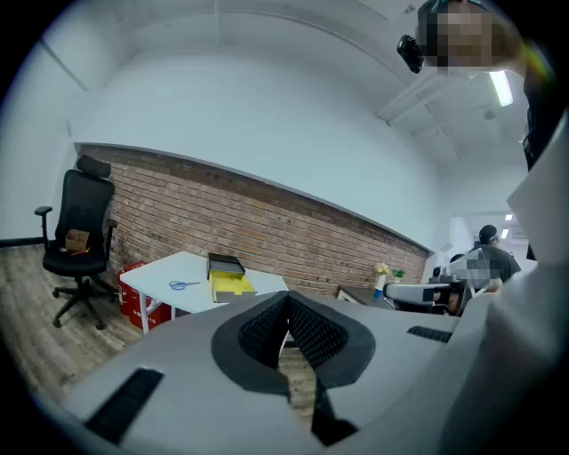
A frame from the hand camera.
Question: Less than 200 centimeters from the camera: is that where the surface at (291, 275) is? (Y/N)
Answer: Y

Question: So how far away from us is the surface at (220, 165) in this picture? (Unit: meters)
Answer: roughly 0.839 meters

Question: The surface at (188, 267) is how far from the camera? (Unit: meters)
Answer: roughly 0.673 meters

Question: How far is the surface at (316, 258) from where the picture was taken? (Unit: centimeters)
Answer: roughly 113.2 centimeters

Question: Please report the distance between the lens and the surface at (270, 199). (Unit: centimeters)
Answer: roughly 104.2 centimeters

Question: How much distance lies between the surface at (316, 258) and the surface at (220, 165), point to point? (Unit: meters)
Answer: roughly 1.043 meters

